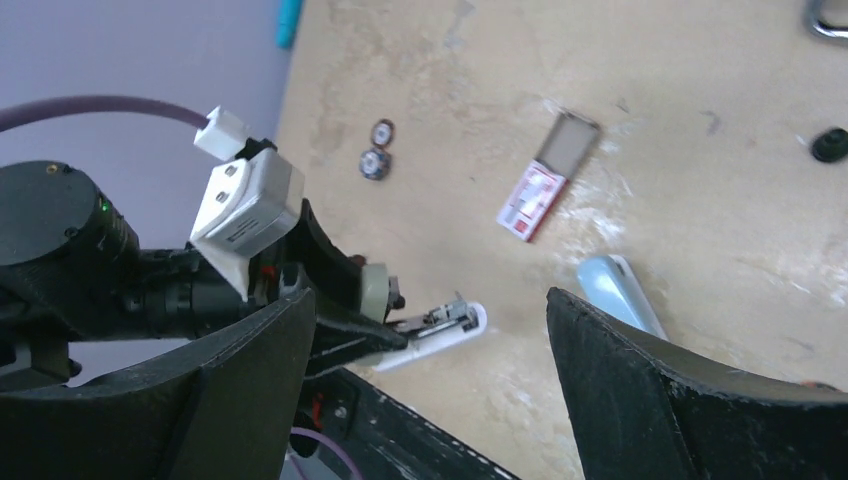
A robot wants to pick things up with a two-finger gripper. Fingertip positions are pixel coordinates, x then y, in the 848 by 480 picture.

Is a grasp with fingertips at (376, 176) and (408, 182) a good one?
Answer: No

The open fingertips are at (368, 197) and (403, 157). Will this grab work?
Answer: No

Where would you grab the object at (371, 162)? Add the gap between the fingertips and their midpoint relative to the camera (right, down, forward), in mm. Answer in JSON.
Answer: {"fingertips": [[372, 187], [384, 142]], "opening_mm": 59, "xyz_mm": [-68, -102, 551]}

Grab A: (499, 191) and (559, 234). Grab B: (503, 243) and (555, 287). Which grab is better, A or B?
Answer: A

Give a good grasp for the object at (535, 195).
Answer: [[511, 186], [559, 218]]

